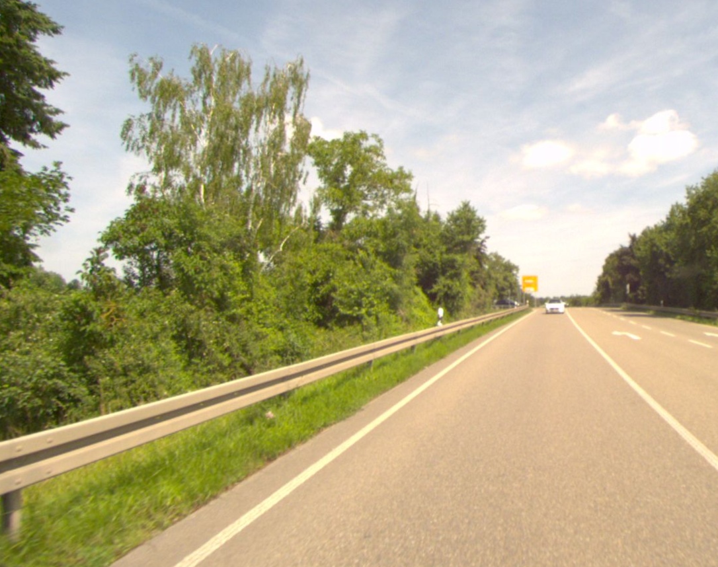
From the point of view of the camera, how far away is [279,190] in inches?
951

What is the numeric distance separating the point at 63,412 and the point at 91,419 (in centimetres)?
44

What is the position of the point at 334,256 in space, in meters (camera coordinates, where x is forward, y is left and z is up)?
(29.84, 0.81, 1.26)

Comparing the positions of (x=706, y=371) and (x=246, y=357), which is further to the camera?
(x=246, y=357)

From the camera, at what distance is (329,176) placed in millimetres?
35865

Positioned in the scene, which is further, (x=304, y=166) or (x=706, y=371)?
(x=304, y=166)

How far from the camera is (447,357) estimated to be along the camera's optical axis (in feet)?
54.7

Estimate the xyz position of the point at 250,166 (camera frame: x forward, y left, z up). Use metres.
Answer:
(23.04, 3.38, 4.03)

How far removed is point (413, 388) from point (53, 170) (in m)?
8.60

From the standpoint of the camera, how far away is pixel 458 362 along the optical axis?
15918 mm

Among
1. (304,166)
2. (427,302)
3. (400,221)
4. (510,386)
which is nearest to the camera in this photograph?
(510,386)

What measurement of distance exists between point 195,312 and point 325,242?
60.9 feet

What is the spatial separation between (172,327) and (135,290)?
6.26ft

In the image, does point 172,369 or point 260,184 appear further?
point 260,184

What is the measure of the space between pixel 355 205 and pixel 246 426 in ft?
84.6

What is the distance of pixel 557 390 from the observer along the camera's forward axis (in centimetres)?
1001

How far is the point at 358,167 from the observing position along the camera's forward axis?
31.6m

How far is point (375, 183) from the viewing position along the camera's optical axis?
35.4 meters

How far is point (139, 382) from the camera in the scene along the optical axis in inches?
462

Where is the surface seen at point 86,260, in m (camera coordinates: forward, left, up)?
(11.89, 4.30, 0.36)

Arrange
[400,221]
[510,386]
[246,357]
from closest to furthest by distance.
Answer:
[510,386] < [246,357] < [400,221]

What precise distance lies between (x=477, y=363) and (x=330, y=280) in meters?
14.2

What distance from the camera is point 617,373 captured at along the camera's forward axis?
11.6 m
